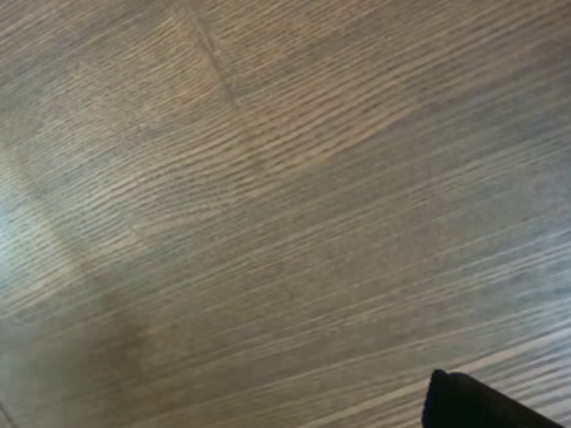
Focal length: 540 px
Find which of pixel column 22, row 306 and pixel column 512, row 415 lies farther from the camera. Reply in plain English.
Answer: Of pixel column 22, row 306 and pixel column 512, row 415, the one farther from the camera is pixel column 22, row 306.
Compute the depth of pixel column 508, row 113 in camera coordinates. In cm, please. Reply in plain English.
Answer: The range from the camera to pixel column 508, row 113 is 26 cm.
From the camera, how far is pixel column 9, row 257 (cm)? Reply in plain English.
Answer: Pixel column 9, row 257 has a depth from the camera of 28 cm.
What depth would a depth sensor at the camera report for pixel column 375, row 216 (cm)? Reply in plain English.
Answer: The depth at pixel column 375, row 216 is 27 cm.
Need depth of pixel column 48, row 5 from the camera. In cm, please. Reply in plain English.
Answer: Pixel column 48, row 5 appears at a camera distance of 25 cm.
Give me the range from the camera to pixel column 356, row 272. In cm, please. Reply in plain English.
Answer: Pixel column 356, row 272 lies at roughly 27 cm from the camera.
